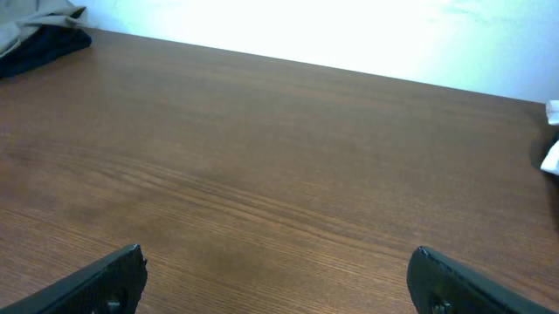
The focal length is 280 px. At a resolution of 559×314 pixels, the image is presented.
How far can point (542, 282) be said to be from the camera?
257 mm

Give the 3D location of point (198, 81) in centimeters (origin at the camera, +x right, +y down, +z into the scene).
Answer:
(-14.2, -13.5, 51.3)

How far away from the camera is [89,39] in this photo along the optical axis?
0.609 metres

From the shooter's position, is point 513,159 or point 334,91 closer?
point 513,159

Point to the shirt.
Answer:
(552, 157)

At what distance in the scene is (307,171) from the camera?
0.350 metres

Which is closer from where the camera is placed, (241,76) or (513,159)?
(513,159)

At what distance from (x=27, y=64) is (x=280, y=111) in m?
0.465

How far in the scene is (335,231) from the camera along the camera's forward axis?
28.6 cm

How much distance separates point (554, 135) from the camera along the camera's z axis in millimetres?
449

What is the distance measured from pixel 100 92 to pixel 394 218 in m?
0.478

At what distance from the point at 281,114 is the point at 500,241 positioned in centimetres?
31.2

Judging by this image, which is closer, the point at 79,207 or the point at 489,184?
the point at 79,207

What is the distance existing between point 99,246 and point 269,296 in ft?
0.533

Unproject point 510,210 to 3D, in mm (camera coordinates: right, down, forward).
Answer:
(267, 62, 321)

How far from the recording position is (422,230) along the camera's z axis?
0.292 metres

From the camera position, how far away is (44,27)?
52.0cm

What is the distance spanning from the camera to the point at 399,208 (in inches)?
12.32
